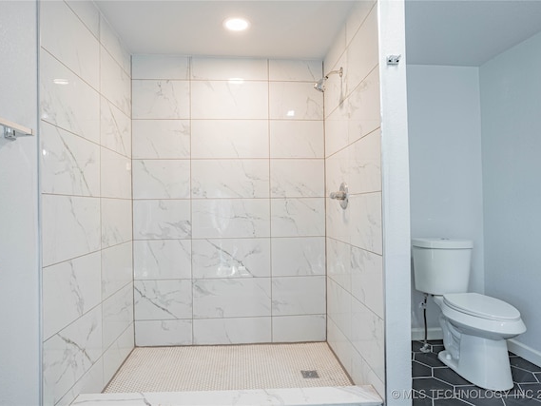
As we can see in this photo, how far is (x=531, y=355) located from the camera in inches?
93.5

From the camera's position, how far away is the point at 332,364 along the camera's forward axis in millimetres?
2168

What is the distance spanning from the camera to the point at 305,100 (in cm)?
252

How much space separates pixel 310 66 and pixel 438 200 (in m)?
1.44

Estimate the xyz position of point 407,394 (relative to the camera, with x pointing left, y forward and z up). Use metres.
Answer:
(-0.59, 1.50, -0.82)

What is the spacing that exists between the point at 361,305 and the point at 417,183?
4.53 feet

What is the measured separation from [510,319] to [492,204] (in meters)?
1.06

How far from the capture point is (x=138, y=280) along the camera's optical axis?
94.0 inches

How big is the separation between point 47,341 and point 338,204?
1642 mm

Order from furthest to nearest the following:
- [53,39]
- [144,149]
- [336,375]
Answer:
[144,149] → [336,375] → [53,39]

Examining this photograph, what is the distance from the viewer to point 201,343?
244cm

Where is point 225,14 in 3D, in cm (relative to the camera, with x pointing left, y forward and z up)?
(25, 192, 105)

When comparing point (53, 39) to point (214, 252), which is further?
point (214, 252)

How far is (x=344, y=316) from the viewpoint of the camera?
6.86 feet

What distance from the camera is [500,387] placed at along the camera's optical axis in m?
2.01

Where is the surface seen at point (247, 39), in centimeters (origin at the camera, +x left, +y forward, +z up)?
(15, 221, 104)

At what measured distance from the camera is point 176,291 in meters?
2.42

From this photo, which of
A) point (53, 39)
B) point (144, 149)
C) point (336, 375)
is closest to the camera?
point (53, 39)

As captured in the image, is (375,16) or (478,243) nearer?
(375,16)

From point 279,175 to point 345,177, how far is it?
0.59m

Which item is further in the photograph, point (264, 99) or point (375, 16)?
point (264, 99)

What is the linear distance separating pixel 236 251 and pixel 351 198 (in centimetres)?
95

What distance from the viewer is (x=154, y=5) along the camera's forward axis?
1816mm
